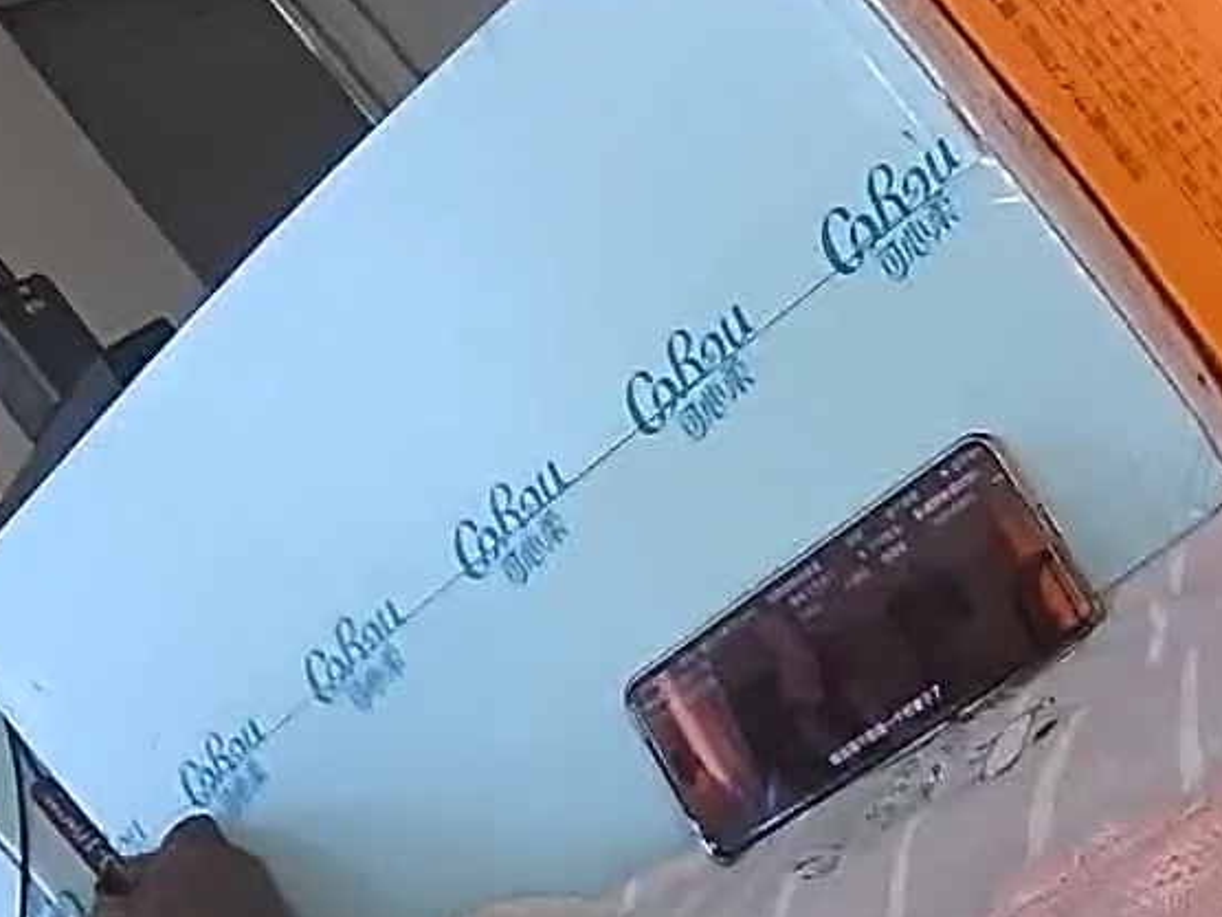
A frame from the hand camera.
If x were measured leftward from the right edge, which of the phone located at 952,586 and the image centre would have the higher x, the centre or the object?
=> the centre
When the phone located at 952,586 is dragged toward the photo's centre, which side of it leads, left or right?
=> left
